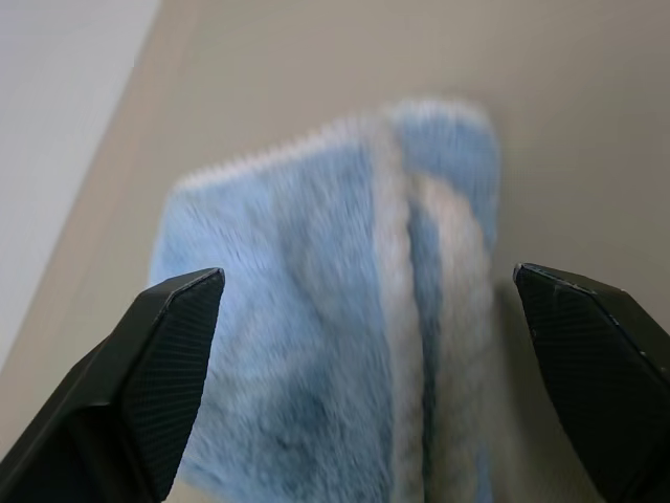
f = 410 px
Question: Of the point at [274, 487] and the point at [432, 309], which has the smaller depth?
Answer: That would be the point at [432, 309].

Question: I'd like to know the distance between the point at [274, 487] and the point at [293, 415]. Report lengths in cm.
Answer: roughly 2.1 cm

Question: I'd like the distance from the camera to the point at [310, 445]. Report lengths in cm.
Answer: The point at [310, 445] sits about 10.1 cm away.

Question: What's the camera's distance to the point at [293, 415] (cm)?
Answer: Roughly 10.4 cm.

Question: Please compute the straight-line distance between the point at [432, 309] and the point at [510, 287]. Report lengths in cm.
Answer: I get 1.9 cm.

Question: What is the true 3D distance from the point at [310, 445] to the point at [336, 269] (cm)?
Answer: That's roughly 4.4 cm.

